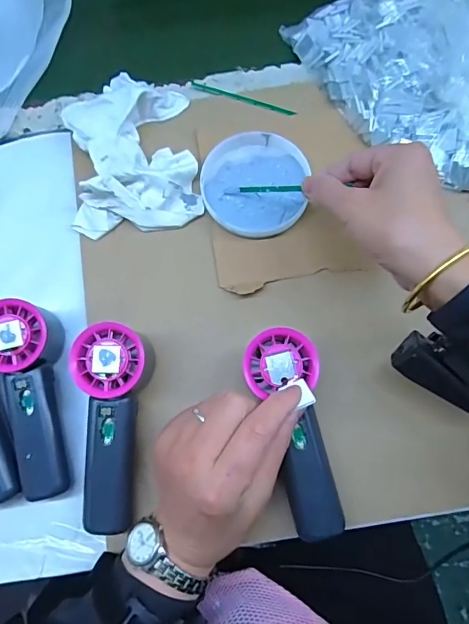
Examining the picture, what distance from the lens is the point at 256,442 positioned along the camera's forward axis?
0.892 feet

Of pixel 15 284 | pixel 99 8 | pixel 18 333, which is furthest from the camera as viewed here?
pixel 99 8

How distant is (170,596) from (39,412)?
6.50 inches

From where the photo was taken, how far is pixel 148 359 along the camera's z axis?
0.370m

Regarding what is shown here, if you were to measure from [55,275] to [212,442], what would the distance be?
23.0 cm

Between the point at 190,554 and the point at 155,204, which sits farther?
the point at 155,204

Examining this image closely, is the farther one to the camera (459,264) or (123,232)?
(123,232)

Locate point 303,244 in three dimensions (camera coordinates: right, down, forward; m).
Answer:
(0.063, -0.062, 0.402)

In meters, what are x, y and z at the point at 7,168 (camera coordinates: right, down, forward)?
(-0.223, -0.142, 0.432)

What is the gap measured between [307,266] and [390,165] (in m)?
0.126

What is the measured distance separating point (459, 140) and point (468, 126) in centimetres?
1.3

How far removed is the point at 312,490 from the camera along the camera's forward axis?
0.327m

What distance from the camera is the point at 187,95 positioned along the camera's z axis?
1.484 feet

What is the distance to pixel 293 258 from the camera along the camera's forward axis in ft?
1.325

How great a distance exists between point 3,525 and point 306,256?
342 mm

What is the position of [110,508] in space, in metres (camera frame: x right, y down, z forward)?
(-0.093, 0.147, 0.328)

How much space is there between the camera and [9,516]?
35.7 centimetres

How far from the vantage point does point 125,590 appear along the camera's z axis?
29.8 cm

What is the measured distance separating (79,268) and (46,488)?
0.189 meters

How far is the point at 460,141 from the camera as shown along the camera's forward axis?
1.307 feet

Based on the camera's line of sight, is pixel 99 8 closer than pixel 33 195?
No

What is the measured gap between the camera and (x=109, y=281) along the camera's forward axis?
404mm

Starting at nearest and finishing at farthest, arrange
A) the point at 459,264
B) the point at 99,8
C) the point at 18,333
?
the point at 459,264 → the point at 18,333 → the point at 99,8
